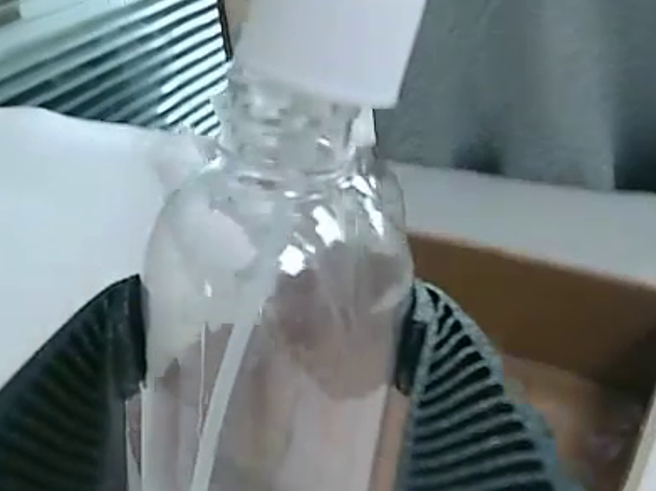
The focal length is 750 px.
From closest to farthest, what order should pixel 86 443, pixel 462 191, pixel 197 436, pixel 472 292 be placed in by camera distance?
pixel 86 443
pixel 197 436
pixel 472 292
pixel 462 191

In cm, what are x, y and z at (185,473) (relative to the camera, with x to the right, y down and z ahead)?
(-2.6, 4.1, 13.8)

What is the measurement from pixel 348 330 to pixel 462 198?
0.377 meters

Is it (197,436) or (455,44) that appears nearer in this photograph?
(197,436)

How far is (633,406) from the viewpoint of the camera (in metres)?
0.315

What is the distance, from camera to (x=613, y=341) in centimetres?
31.3

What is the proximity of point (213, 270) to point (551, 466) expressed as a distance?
0.184 feet

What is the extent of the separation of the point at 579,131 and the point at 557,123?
13 millimetres

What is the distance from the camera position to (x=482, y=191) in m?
0.495

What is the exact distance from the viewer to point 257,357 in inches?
4.87

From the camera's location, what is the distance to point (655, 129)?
43.1 centimetres

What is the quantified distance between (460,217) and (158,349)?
0.360 m

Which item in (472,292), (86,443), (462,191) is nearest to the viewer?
(86,443)

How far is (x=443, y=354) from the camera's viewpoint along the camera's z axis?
0.113 metres

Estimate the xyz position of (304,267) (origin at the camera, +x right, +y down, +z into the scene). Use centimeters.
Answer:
(-0.4, 0.3, 11.7)

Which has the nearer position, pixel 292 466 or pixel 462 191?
pixel 292 466

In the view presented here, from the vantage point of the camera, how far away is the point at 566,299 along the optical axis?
318 mm

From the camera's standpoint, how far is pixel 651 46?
403mm

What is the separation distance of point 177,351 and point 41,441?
0.116 ft

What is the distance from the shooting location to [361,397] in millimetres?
133

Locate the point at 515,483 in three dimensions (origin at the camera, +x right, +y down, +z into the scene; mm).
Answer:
(22, 27, 90)

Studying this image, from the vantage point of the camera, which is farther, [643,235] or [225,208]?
[643,235]

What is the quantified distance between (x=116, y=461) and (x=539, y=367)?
0.890 ft
